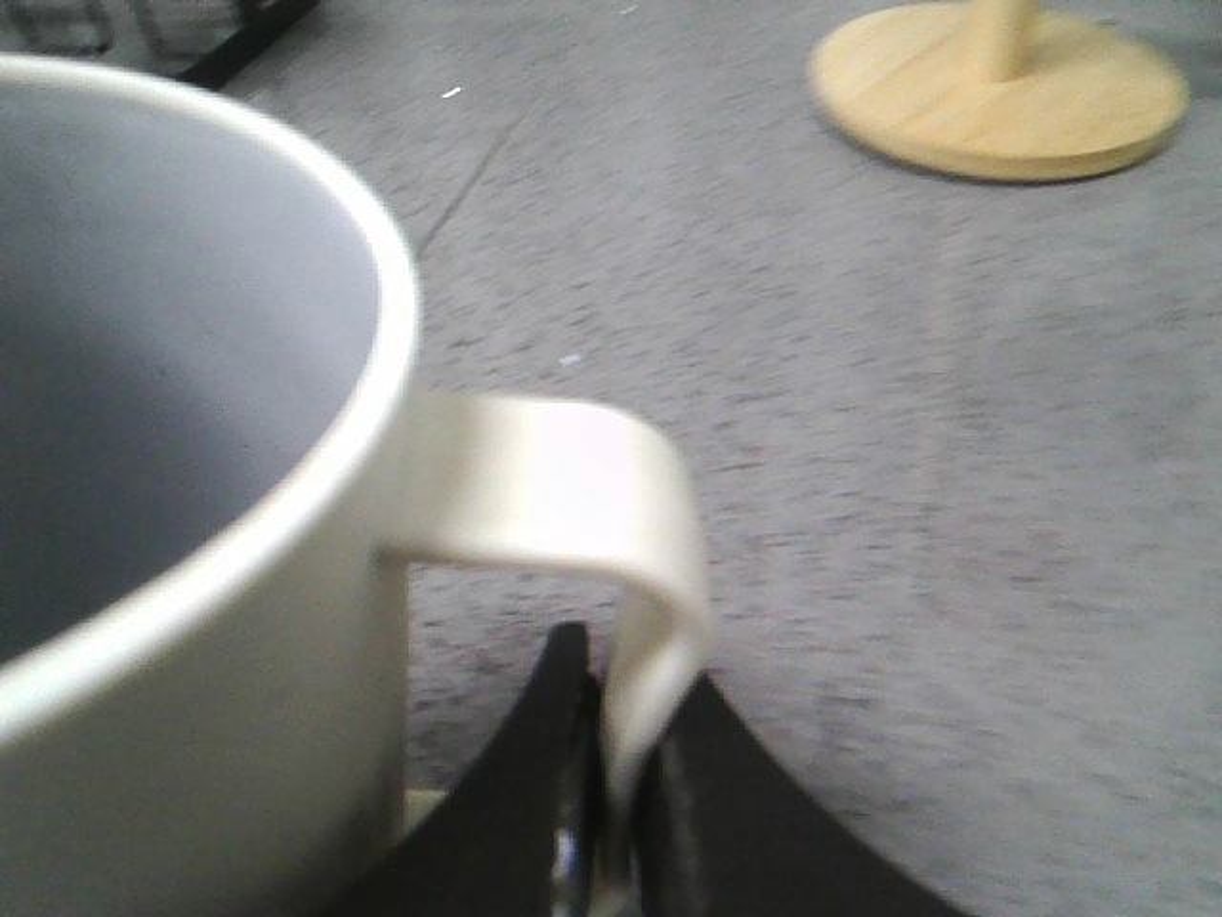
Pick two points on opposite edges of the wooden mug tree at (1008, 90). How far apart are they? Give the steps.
Real size ≈ 12.7 cm
Endpoints: (814, 90), (1186, 90)
Size in pixels = 1186 − 814 = 372 px
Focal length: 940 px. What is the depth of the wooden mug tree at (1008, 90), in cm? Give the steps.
Depth = focal length × real size ÷ size in pixels = 940 × 12.7 ÷ 372 = 32.1 cm
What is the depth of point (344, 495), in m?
0.061
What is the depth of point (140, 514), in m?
0.118
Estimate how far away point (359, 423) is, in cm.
6.3
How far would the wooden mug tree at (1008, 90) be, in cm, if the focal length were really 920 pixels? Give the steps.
Depth = focal length × real size ÷ size in pixels = 920 × 12.7 ÷ 372 = 31.4 cm
